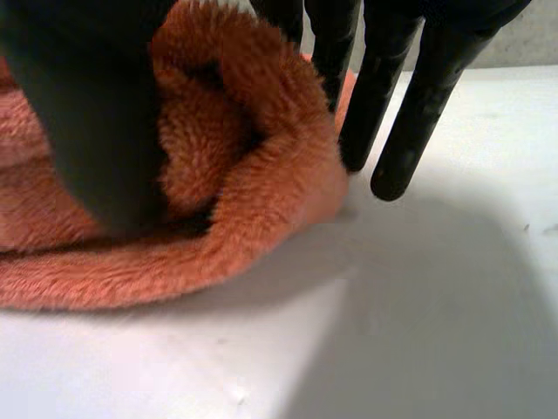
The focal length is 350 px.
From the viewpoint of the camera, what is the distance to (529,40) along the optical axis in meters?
0.494
